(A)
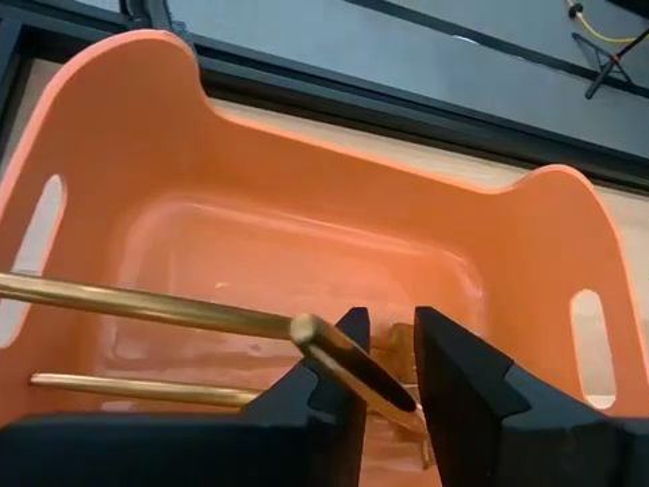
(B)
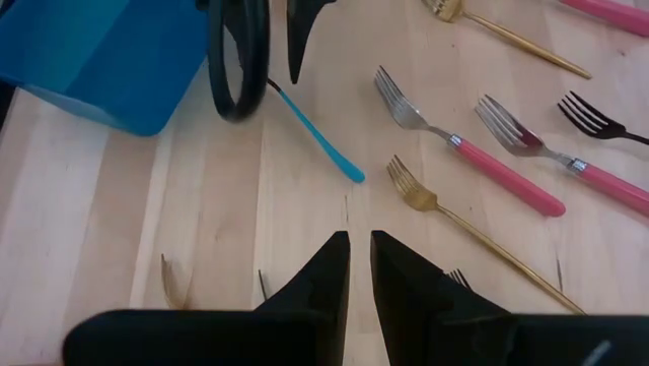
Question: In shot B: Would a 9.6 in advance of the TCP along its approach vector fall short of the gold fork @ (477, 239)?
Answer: No.

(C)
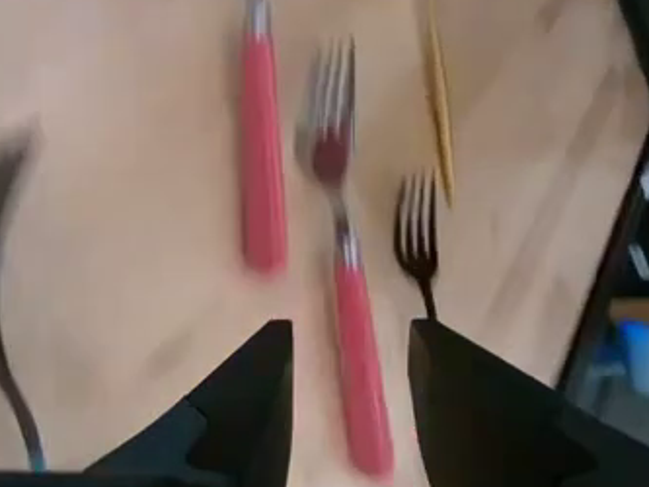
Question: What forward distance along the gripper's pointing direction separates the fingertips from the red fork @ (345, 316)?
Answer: 5.8 in.

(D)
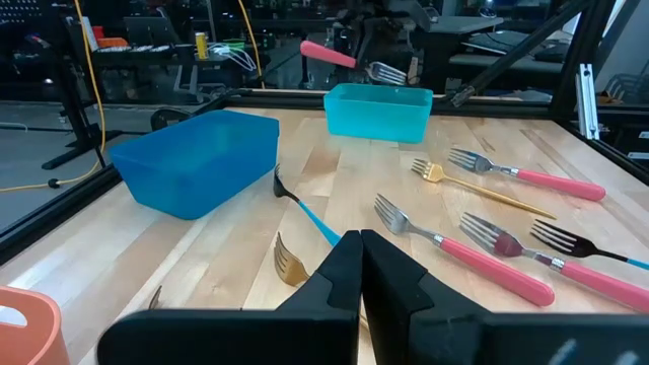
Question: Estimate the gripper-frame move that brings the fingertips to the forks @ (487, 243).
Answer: Right 5.7 in, down 4.2 in, forward 7.3 in.

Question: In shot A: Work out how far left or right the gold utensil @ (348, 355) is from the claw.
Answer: Left 0.4 in.

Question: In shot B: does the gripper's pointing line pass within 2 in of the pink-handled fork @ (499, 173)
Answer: No.

